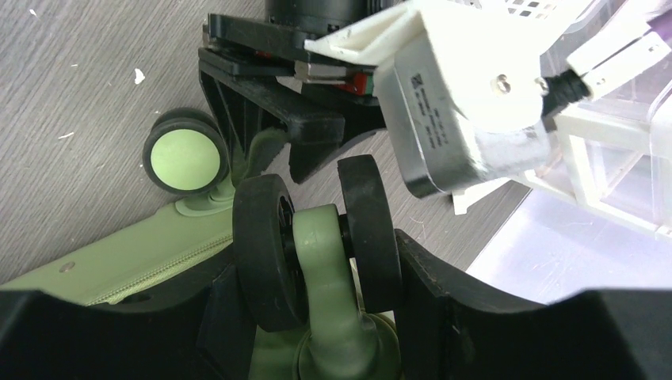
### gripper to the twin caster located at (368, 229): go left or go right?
Right, I think.

